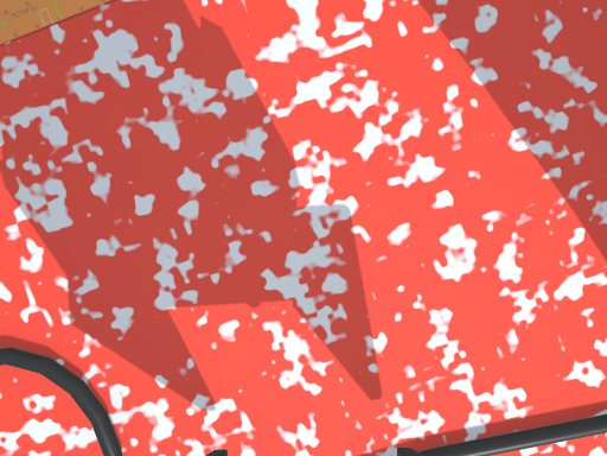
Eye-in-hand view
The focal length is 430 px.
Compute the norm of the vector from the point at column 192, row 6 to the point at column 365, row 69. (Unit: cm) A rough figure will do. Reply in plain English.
That's roughly 6cm.
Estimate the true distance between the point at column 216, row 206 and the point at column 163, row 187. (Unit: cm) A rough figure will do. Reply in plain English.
Approximately 2cm.
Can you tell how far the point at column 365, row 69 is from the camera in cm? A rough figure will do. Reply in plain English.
It's roughly 15cm from the lens.
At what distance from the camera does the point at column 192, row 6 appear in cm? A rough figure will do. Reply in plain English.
It's roughly 14cm from the lens.
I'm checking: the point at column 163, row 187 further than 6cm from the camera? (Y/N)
Y.
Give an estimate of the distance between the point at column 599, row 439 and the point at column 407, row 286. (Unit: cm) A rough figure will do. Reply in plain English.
Roughly 9cm in a straight line.
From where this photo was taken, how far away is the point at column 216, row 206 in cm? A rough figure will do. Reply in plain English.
Looks like 15cm.
